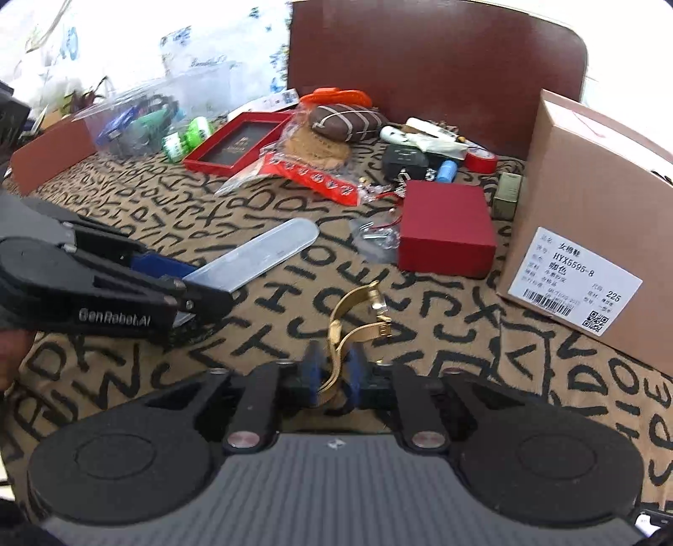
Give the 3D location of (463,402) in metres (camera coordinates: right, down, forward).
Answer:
(0.032, 0.032, 0.070)

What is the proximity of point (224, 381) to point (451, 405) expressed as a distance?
0.206ft

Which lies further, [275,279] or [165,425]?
[275,279]

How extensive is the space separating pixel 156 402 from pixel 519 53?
0.50m

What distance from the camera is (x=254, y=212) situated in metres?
0.28

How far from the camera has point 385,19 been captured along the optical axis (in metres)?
0.36

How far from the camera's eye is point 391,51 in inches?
15.22

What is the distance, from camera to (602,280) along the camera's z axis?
0.449 ft

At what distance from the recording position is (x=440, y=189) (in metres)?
0.24

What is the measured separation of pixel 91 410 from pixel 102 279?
0.282 ft

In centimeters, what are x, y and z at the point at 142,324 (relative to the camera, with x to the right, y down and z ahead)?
(-8.3, 2.0, 11.3)

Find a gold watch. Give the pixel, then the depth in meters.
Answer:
(357, 314), 0.192 meters

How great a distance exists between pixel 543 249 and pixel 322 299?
14.2cm

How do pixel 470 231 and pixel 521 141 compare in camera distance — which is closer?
pixel 470 231

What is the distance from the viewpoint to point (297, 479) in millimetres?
46

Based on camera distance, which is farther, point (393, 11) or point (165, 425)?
point (393, 11)

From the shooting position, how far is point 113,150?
0.43 m

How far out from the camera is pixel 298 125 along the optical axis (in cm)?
36.1
